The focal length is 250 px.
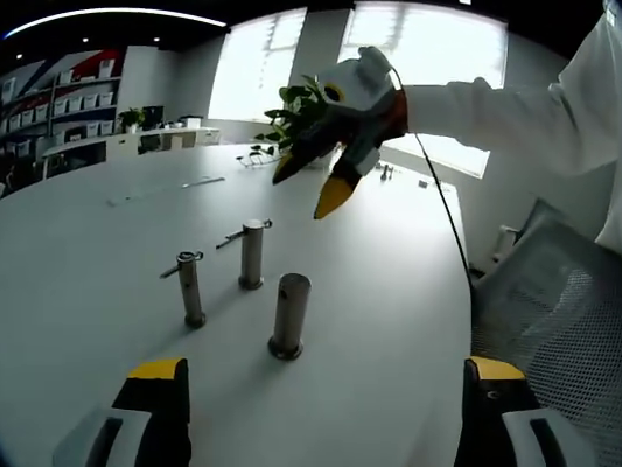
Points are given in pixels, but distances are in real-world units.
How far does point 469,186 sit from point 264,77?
300.9 cm

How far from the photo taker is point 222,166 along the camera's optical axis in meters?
0.729

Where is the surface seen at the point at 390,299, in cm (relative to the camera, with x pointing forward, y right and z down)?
(25.6, 8.8, 7.2)

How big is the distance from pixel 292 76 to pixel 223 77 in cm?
163.5

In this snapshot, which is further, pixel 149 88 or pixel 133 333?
pixel 149 88

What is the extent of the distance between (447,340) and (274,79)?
3.604m

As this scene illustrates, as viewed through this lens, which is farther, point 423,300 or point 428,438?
point 423,300

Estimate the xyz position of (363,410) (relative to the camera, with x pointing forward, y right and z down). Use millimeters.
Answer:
(133, 35, 119)

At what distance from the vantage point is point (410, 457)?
0.323ft

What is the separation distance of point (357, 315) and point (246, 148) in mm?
1126

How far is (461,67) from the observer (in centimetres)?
168.8

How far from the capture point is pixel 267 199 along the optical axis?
493mm

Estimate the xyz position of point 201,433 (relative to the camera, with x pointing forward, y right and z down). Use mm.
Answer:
(99, -67, 115)

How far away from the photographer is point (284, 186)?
59.9 cm

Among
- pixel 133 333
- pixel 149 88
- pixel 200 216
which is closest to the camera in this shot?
pixel 133 333

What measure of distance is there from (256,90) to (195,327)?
376.9 cm

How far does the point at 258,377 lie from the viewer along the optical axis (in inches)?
5.78

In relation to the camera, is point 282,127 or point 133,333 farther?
point 282,127

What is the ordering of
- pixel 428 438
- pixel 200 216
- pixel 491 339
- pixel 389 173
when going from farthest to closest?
pixel 389 173, pixel 200 216, pixel 491 339, pixel 428 438

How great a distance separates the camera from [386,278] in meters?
0.295

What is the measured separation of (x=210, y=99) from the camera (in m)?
3.720

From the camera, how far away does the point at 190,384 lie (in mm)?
128

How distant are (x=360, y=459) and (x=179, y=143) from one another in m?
3.855
